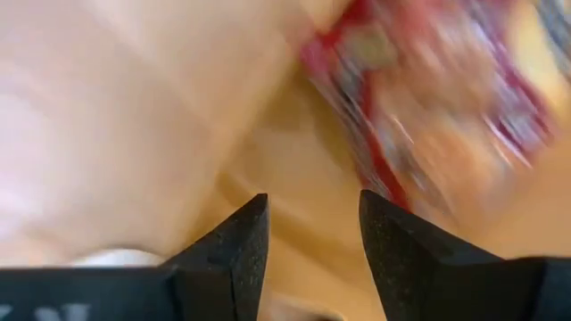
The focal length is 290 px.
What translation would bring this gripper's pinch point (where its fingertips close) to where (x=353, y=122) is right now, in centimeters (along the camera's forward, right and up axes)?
(2.4, 2.1, 3.6)

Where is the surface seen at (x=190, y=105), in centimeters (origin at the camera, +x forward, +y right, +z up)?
(12.2, -4.0, 2.3)

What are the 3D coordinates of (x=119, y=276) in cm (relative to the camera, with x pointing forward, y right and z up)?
(3.5, -2.0, -1.4)

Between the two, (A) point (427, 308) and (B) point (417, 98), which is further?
(B) point (417, 98)

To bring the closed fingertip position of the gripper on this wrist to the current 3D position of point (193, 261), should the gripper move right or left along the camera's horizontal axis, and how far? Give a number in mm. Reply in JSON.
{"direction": "left", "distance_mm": 29}

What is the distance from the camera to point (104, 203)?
13.0 cm

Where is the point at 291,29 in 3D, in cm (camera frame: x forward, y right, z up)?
(11.9, 0.3, 5.4)

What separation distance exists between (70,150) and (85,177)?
1.3 cm

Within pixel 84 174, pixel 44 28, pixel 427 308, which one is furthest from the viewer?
pixel 84 174

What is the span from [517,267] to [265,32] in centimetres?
11.0

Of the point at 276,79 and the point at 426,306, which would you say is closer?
the point at 426,306

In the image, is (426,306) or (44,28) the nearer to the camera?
(426,306)

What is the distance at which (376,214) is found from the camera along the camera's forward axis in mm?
89

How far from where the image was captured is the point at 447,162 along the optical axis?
141 millimetres

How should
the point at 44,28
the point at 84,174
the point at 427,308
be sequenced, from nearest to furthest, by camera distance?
1. the point at 427,308
2. the point at 44,28
3. the point at 84,174

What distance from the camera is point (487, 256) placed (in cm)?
6.1

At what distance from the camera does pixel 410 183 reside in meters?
0.146

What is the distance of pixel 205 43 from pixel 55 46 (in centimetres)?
5.2

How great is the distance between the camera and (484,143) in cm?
13.9

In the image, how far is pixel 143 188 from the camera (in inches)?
5.18

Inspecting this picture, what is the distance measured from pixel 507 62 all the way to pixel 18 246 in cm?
22.7

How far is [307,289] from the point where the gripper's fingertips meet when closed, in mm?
95

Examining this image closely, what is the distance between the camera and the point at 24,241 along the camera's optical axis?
0.128 metres

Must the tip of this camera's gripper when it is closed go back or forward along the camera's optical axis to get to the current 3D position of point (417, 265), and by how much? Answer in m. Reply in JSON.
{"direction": "back", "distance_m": 0.042}

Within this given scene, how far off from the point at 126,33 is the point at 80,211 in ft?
0.265

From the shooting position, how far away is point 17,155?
0.114 metres

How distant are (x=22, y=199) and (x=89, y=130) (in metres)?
0.043
